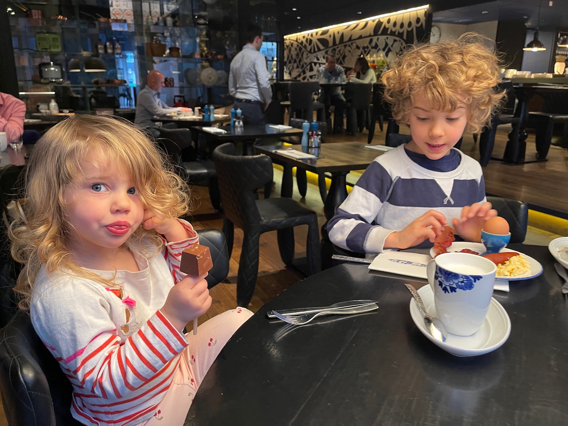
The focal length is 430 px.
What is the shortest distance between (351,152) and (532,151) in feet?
14.6

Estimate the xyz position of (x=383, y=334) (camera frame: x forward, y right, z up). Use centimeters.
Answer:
(72, 17, -20)

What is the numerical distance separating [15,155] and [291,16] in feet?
42.3

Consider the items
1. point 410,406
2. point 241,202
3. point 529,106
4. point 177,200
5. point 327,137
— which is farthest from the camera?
point 327,137

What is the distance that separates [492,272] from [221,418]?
1.45ft

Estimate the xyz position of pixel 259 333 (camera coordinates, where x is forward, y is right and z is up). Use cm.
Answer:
(73, -4, -20)

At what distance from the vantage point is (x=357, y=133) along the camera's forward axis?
31.5 ft

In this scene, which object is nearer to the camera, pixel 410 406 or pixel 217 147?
pixel 410 406

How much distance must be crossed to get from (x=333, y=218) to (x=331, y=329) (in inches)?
28.1

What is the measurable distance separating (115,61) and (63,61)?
0.73 metres

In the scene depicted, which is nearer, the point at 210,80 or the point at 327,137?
the point at 210,80

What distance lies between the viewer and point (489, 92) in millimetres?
1405

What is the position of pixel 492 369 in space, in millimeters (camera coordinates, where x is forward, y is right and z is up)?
(627, 304, -229)

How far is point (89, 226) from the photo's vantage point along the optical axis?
0.86 m

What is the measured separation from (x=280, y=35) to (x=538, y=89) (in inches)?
179

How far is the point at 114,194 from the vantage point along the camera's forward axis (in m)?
0.89

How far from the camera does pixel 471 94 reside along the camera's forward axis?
1310 mm

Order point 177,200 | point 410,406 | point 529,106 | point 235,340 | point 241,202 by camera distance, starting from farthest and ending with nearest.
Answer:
point 529,106, point 241,202, point 177,200, point 235,340, point 410,406

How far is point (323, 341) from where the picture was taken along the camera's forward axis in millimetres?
701

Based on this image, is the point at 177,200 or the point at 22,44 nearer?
the point at 177,200

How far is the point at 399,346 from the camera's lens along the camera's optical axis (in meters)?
0.69

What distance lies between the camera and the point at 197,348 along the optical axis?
1115mm

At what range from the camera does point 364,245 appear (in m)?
1.24
